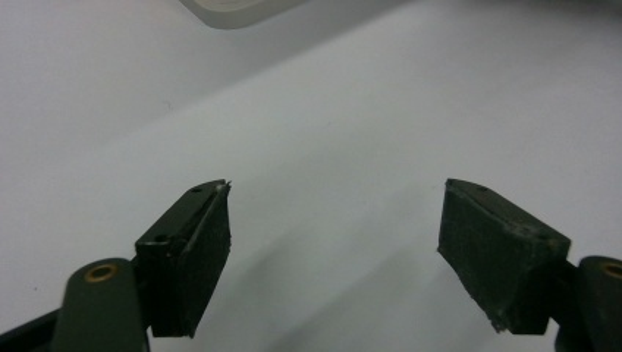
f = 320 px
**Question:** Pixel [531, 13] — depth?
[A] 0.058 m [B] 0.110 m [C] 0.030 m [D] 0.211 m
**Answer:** D

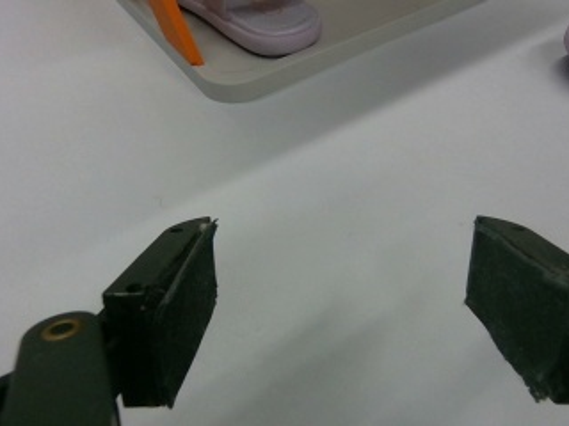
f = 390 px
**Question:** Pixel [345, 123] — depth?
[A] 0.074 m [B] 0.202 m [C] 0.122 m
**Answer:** B

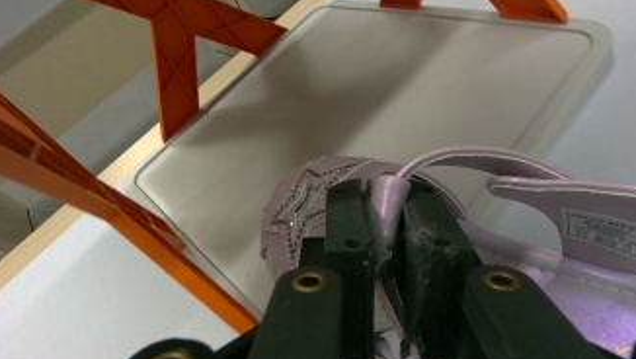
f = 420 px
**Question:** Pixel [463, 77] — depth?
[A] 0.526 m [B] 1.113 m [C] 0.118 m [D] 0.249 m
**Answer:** D

